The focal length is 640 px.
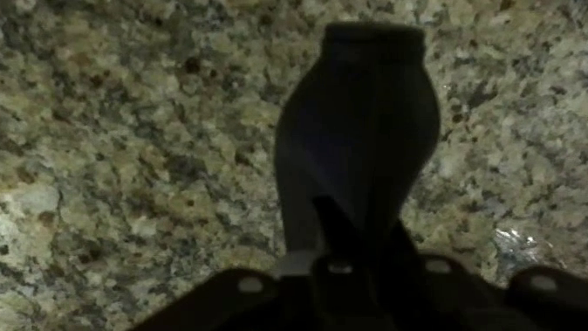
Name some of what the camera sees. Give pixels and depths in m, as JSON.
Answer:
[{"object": "turkey baster", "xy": [358, 125], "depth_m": 0.139}]

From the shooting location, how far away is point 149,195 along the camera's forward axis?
10.52 inches

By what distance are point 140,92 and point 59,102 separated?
0.102ft

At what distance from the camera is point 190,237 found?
28.0 cm

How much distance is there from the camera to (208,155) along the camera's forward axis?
26.8cm

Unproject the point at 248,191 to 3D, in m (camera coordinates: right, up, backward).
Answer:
(-0.020, -0.012, -0.280)

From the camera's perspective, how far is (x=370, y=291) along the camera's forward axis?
0.402 feet

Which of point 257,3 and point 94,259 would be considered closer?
point 257,3

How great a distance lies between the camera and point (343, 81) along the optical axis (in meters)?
0.142

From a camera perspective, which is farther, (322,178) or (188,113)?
(188,113)

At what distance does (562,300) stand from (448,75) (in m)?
0.179

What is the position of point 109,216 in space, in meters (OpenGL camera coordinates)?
(-0.078, -0.022, -0.266)

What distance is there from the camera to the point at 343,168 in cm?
14.1

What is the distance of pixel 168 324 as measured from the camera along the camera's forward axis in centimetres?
10.6

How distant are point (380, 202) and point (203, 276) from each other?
0.168 m

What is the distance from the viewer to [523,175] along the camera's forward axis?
0.317 m

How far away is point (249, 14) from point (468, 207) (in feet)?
0.469

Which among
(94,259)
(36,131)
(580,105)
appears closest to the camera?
(36,131)
